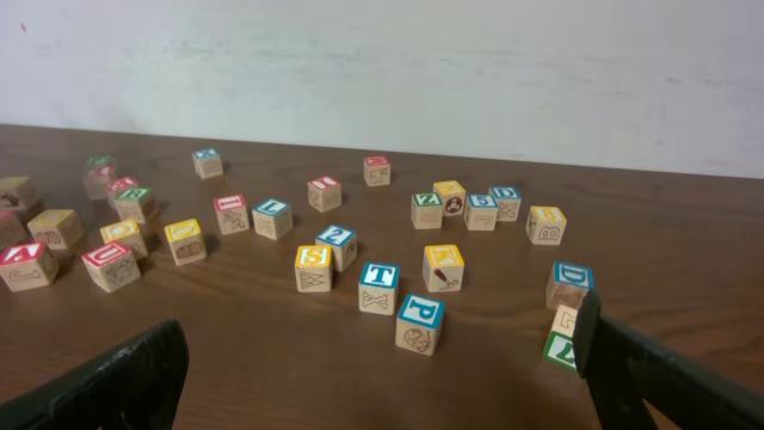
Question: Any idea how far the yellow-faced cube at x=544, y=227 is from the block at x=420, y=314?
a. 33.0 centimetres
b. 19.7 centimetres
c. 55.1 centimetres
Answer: b

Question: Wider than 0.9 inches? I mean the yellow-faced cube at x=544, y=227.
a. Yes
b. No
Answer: a

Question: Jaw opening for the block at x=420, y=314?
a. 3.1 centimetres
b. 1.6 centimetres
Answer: a

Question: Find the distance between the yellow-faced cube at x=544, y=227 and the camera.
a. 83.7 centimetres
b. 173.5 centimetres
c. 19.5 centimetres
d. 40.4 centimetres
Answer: d

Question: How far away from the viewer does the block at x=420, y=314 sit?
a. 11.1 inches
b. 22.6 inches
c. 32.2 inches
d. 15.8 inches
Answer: a

